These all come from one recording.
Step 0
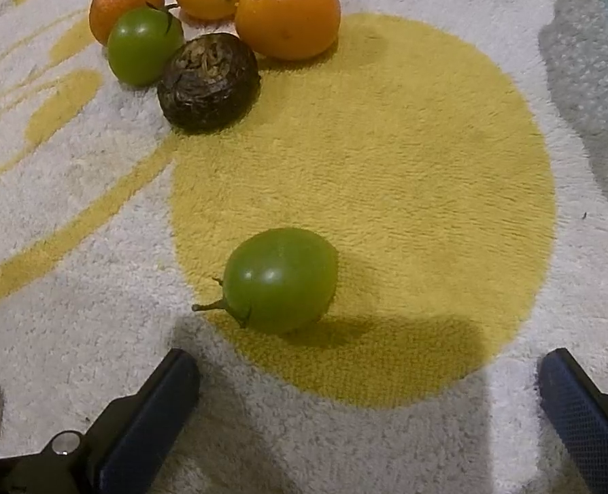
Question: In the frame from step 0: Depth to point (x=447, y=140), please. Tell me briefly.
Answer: Depth: 0.132 metres.

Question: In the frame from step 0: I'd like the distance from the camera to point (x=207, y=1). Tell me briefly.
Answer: Depth: 0.162 metres.

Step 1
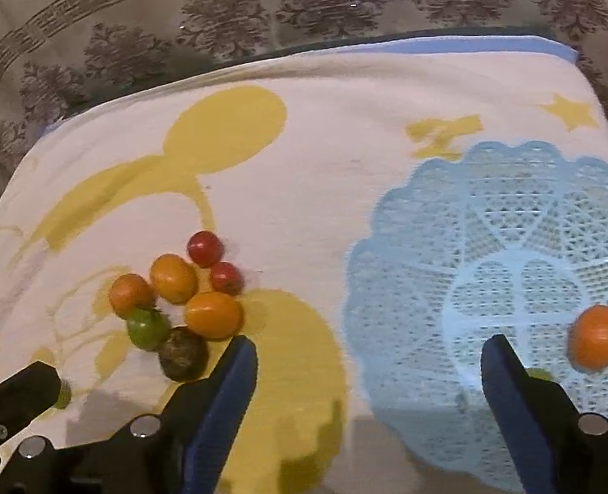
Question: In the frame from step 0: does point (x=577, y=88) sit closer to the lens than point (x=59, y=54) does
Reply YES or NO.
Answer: YES

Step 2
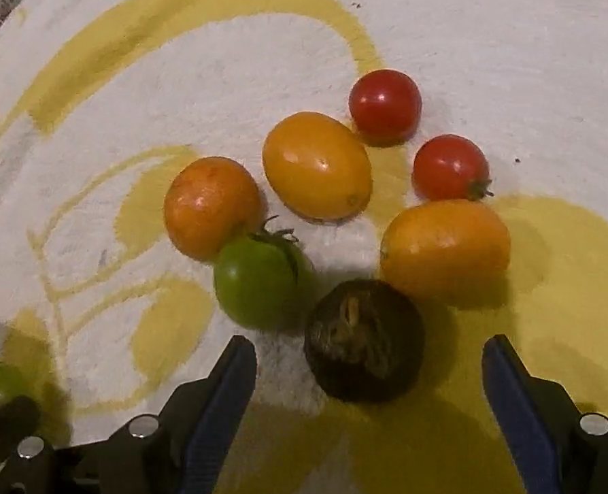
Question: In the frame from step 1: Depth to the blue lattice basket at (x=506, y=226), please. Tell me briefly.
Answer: 0.266 metres.

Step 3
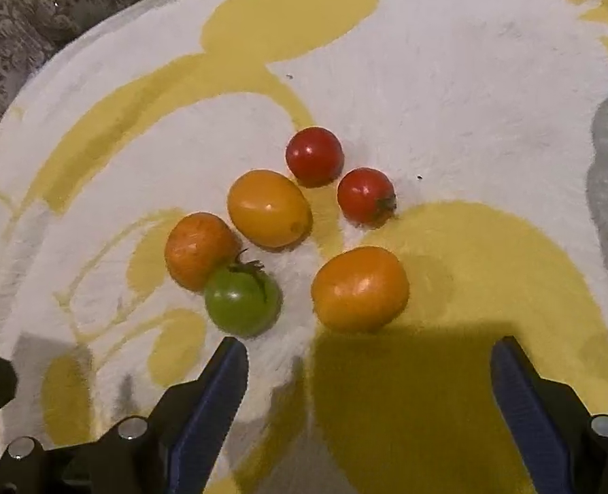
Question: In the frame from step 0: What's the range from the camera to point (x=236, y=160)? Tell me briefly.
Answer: Its depth is about 0.141 metres.

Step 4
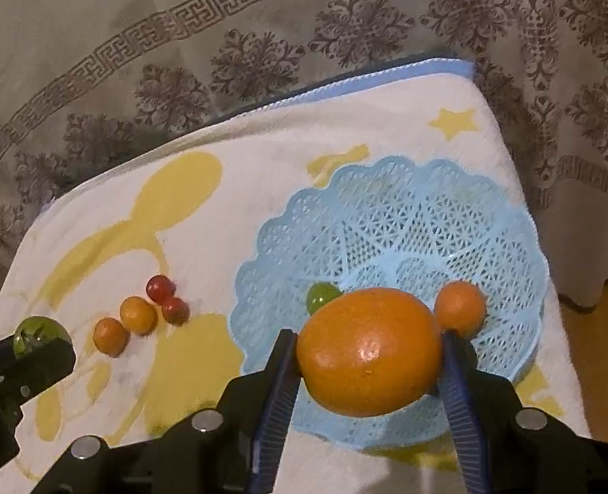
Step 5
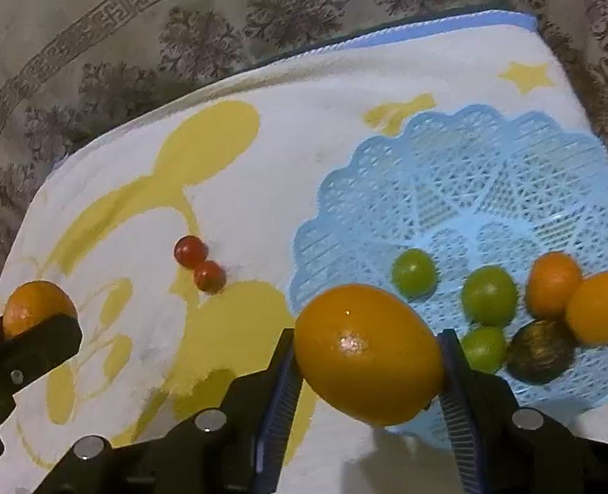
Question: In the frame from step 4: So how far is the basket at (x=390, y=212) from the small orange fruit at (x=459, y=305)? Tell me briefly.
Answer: I'd say 0.109 metres.

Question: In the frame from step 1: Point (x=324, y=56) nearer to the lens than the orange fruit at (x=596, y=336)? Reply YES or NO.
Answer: NO

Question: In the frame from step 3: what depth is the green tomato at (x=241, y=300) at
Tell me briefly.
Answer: I'd say 0.184 metres.

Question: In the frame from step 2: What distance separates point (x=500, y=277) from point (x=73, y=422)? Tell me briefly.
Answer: Approximately 0.201 metres.

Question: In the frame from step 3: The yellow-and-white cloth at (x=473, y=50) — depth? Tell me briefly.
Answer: Looks like 0.213 metres.

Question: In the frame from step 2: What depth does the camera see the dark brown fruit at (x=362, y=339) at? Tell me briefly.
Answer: 0.122 metres from the camera.

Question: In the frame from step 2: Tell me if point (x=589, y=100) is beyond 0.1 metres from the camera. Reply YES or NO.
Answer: YES

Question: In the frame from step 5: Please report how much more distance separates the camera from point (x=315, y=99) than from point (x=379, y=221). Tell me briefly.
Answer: About 0.134 metres.

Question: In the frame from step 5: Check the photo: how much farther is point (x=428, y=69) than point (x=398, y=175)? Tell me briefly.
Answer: Something like 0.076 metres.

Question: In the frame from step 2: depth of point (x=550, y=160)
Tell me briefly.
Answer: Estimated at 0.139 metres.

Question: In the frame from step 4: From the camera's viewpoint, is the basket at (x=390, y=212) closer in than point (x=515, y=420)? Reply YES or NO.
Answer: NO

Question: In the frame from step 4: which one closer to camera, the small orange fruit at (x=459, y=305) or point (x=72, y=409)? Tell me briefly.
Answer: The small orange fruit at (x=459, y=305) is in front.

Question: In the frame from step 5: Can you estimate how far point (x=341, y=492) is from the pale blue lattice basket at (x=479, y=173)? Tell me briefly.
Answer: Looks like 0.232 metres.

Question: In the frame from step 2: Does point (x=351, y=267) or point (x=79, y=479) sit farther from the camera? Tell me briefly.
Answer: Point (x=351, y=267), I'd say.

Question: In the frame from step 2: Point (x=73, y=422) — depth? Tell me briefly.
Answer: 0.170 metres.

